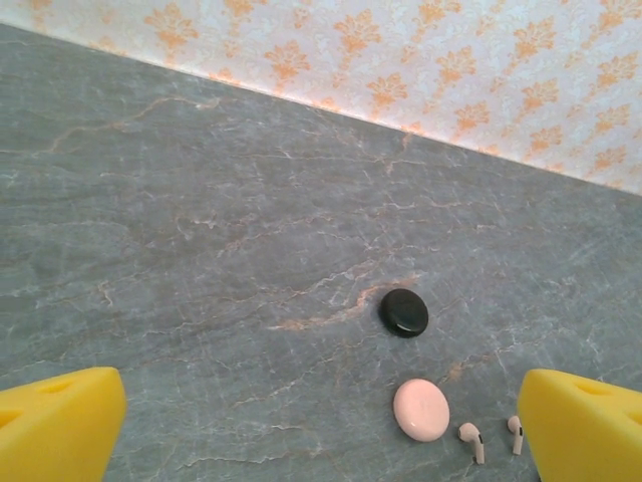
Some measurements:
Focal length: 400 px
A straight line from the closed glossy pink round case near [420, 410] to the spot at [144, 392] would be 8.6 inches long.
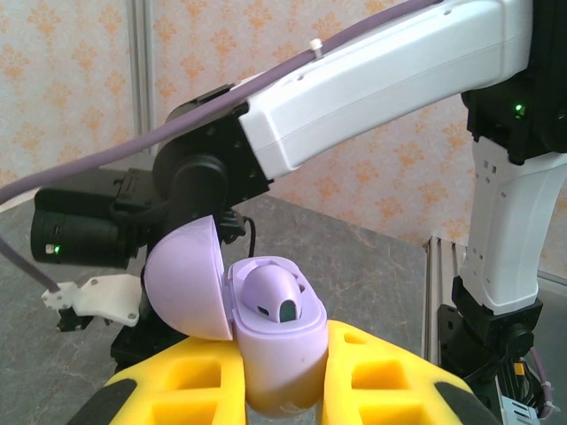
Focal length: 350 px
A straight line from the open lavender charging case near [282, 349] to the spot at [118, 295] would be 11.0 inches long.
